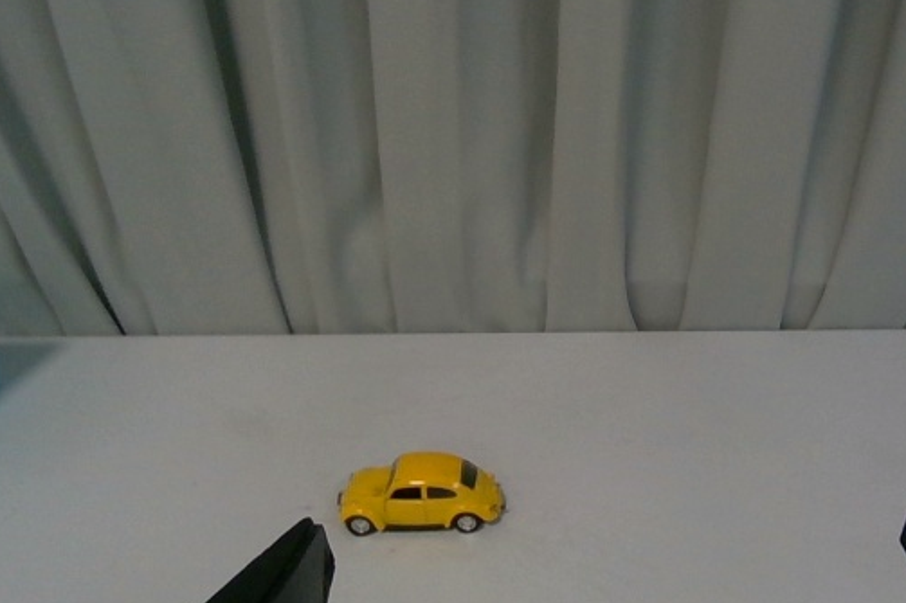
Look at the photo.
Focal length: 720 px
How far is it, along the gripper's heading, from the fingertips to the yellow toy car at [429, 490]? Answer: It's 26.6 centimeters.
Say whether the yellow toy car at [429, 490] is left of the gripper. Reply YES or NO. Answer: YES
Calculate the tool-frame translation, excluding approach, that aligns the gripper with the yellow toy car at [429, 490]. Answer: It's 6.9 centimeters left and 21.8 centimeters down in the gripper's frame.
